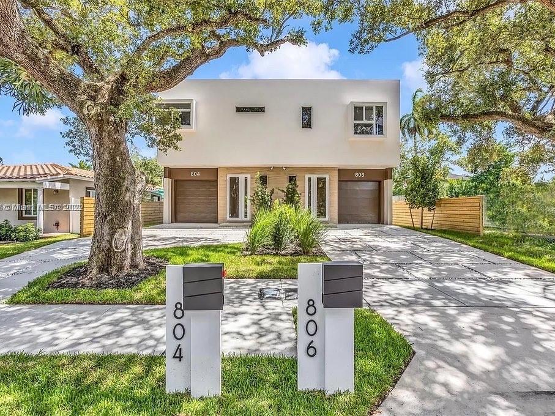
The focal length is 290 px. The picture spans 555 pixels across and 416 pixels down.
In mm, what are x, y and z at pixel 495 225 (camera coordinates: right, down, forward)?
(10679, 850, 14492)

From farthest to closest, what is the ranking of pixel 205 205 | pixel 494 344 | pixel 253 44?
pixel 205 205, pixel 253 44, pixel 494 344

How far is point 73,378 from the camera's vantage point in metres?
2.16

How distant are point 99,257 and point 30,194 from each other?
14490 millimetres

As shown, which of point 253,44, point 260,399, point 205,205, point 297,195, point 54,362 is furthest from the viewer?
point 205,205

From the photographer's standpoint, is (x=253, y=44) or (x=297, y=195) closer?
(x=253, y=44)

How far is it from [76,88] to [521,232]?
45.1ft

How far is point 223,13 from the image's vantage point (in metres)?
5.51

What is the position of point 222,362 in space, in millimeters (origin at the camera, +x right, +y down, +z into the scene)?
(-470, 1307, 2430)

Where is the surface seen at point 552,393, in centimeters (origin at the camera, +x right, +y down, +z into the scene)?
(199, 135, 216)

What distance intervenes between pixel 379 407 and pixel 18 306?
445 cm

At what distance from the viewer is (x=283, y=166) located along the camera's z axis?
1452 centimetres

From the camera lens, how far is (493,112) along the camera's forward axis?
9.72m

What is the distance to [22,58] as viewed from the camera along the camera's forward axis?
14.6ft

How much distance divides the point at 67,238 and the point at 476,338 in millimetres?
12400

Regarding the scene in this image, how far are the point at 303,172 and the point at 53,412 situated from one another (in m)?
13.7

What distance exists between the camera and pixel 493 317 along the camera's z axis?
3.52 metres

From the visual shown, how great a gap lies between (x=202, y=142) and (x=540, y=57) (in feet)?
42.2

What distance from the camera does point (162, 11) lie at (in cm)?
521

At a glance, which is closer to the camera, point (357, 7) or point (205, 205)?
point (357, 7)

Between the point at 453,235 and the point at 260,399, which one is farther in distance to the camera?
the point at 453,235

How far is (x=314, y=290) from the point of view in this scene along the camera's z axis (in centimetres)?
215

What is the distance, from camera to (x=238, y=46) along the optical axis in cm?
652
